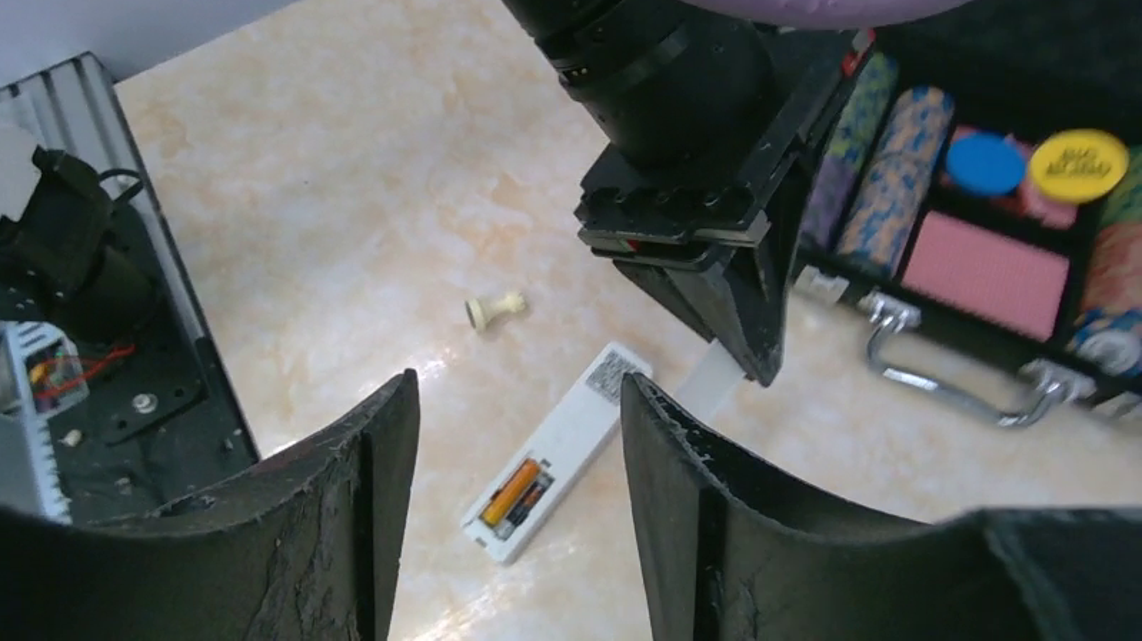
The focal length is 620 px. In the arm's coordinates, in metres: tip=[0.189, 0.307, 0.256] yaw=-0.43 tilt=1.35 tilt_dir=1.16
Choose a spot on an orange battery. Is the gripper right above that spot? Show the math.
Orange battery: pixel (525, 476)
Spot straight below the gripper: (567, 530)
Gap right in the image ≈ -0.024 m
Gap up in the image ≈ 0.029 m
Image right, in the arm's axes = (cos(yaw), sin(yaw)) = (cos(-0.43), sin(-0.43)) = (0.909, -0.417)
Image up, in the arm's axes = (-sin(yaw), cos(yaw)) = (0.417, 0.909)
Move = gap right * image right + gap up * image up = -0.024 * (0.909, -0.417) + 0.029 * (0.417, 0.909) = (-0.010, 0.036) m
Target = tip + move = (0.189, 0.307) + (-0.010, 0.036) = (0.179, 0.343) m
Length of the move = sqrt((-0.010)^2 + 0.036^2) = 0.037 m
Lined up (within 0.02 m)? 0.037 >= 0.02, so no
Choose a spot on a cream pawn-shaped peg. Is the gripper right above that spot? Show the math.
Cream pawn-shaped peg: pixel (483, 309)
Spot straight below the gripper: (567, 530)
Gap right in the image ≈ -0.054 m
Gap up in the image ≈ 0.141 m
Image right, in the arm's axes = (cos(yaw), sin(yaw)) = (cos(-0.43), sin(-0.43)) = (0.909, -0.417)
Image up, in the arm's axes = (-sin(yaw), cos(yaw)) = (0.417, 0.909)
Move = gap right * image right + gap up * image up = -0.054 * (0.909, -0.417) + 0.141 * (0.417, 0.909) = (0.010, 0.151) m
Target = tip + move = (0.189, 0.307) + (0.010, 0.151) = (0.199, 0.458) m
Length of the move = sqrt(0.010^2 + 0.151^2) = 0.151 m
Lined up (within 0.02 m)? 0.151 >= 0.02, so no
